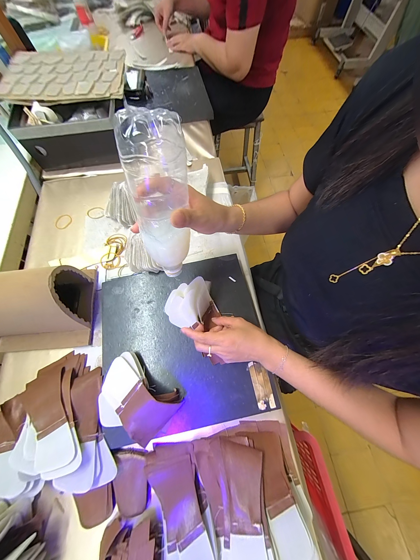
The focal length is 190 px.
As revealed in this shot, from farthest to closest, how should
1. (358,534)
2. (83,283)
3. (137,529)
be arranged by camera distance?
(358,534) → (83,283) → (137,529)

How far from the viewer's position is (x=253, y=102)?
918 mm

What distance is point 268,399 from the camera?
32.6 centimetres

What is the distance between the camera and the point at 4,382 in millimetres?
358

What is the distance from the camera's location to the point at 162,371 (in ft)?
1.13

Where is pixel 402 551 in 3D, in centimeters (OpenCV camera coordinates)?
(78.5, 110.8, 76.1)

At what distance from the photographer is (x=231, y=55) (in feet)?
2.29

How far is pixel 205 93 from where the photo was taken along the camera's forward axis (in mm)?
662

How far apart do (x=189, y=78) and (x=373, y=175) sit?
2.876 ft

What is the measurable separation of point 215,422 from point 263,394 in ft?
0.31

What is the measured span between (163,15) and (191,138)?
0.72 metres

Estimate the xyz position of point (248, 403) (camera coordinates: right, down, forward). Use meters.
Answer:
(0.068, 0.216, 0.325)

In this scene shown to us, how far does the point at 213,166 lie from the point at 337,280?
504mm

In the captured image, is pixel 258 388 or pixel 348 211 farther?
pixel 258 388

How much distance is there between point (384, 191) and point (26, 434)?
0.56m

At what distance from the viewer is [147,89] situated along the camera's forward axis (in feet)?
2.15

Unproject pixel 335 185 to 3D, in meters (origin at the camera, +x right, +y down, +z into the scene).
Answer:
(0.136, -0.102, 0.202)

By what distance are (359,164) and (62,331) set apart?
0.53m

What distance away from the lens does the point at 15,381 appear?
35.9 centimetres

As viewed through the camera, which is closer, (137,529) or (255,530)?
(255,530)

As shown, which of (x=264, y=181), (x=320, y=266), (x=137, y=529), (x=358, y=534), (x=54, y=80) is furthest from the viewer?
(x=264, y=181)

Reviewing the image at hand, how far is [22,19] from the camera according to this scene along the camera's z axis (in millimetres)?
783

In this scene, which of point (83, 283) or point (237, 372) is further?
point (83, 283)
